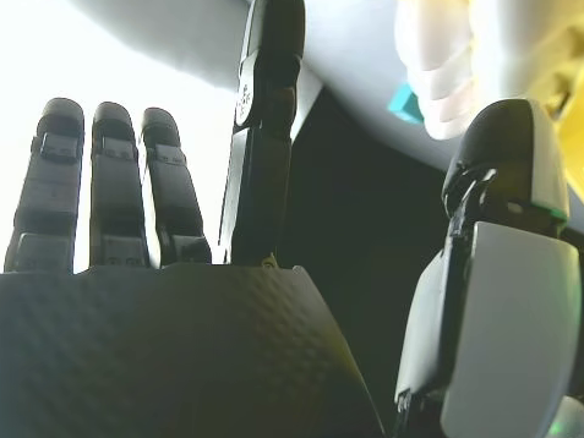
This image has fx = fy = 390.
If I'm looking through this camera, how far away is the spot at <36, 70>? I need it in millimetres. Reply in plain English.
The spot at <36, 70> is at a depth of 286 millimetres.

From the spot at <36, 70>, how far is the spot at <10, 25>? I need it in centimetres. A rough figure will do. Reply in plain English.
A straight line from the spot at <36, 70> to the spot at <10, 25> would be 4 centimetres long.

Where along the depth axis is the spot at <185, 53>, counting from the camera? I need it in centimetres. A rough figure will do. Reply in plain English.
From the viewpoint of this photo, the spot at <185, 53> is 39 centimetres away.

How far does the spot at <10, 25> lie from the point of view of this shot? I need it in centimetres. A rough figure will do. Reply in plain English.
Along the camera's viewing axis, the spot at <10, 25> is 26 centimetres out.

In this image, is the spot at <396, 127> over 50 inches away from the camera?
no

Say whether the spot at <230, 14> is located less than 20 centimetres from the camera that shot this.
no

